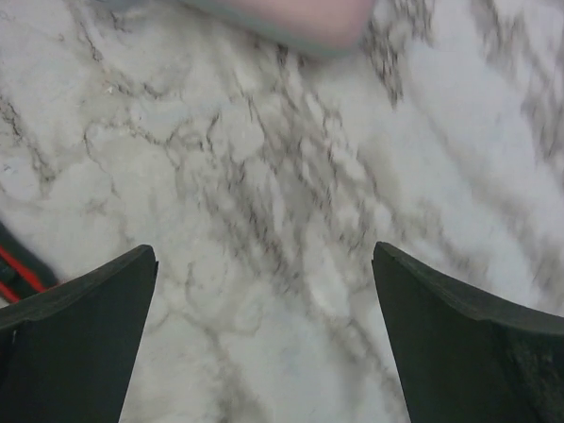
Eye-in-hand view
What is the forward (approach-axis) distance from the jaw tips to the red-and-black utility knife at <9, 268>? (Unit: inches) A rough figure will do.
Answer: 2 inches forward.
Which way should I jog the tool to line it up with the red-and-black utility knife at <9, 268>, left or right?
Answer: Left, judging by the image.
